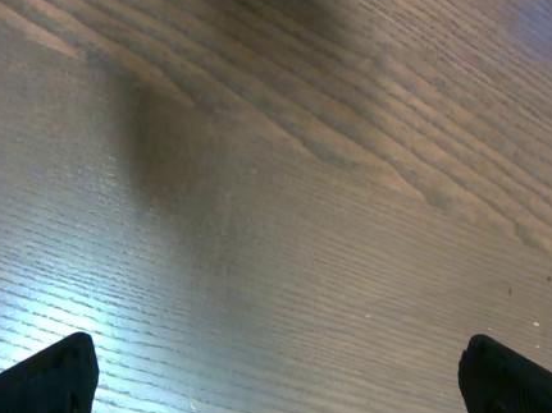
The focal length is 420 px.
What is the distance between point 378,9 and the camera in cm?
26.1

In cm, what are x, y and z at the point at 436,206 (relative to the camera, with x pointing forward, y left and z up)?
(28.1, -10.8, 0.0)

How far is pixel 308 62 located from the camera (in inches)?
9.79

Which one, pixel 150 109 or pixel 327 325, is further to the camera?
pixel 327 325

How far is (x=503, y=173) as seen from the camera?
0.296 metres

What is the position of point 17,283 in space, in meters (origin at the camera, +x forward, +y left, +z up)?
(0.209, 0.131, -0.039)

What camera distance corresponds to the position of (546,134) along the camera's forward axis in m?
0.306

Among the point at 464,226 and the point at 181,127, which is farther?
the point at 464,226

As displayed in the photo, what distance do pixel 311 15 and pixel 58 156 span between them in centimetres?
16.3

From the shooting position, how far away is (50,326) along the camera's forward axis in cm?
21.5

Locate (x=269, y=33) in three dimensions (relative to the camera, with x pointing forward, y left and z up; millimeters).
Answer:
(241, 4, 100)

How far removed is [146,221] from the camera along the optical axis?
22.6 centimetres

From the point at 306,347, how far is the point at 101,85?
0.191 metres

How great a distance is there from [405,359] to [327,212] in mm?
117

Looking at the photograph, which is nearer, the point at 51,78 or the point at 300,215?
the point at 51,78

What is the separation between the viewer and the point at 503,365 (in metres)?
0.077

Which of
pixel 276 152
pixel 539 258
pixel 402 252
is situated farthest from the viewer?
pixel 539 258

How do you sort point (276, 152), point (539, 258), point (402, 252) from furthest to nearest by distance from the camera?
point (539, 258) > point (402, 252) > point (276, 152)

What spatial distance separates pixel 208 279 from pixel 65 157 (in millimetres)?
99

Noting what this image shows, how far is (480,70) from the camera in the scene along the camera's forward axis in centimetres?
28.6

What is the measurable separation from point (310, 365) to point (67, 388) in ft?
0.645

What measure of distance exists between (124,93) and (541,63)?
289mm

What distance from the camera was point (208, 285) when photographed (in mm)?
238
